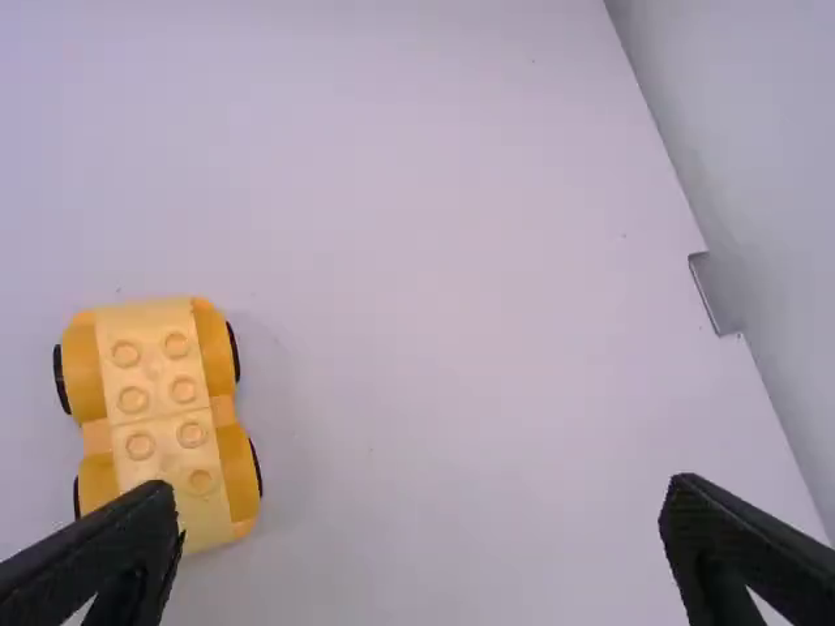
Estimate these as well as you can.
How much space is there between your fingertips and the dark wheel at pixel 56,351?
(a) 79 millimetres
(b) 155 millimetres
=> (b)
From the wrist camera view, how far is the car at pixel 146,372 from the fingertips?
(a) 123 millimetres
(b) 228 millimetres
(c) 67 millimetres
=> (a)
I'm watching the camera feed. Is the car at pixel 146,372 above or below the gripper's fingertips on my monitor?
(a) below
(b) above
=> (b)
